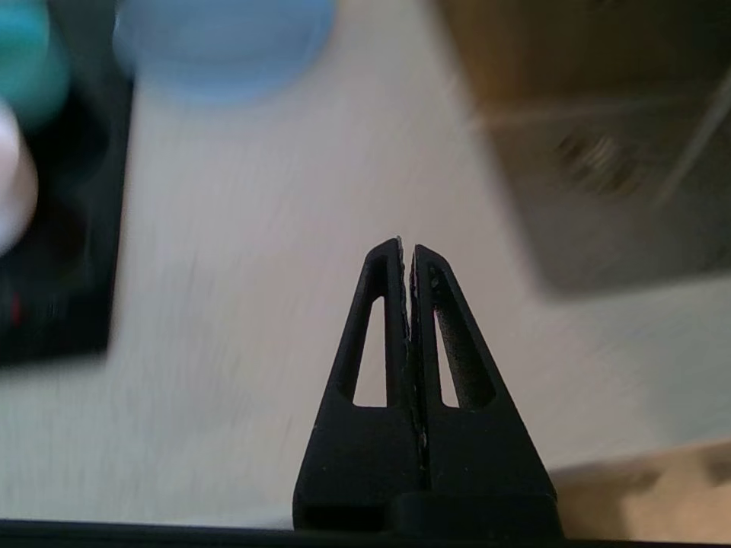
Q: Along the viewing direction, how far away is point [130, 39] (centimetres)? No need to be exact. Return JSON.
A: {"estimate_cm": 43}
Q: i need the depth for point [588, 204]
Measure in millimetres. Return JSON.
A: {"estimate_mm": 377}
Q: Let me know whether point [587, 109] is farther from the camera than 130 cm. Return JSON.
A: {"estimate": false}
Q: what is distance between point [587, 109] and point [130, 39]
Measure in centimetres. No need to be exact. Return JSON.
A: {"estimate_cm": 59}
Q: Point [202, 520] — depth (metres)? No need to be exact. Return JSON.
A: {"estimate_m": 0.27}
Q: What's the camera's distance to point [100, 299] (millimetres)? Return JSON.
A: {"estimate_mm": 329}
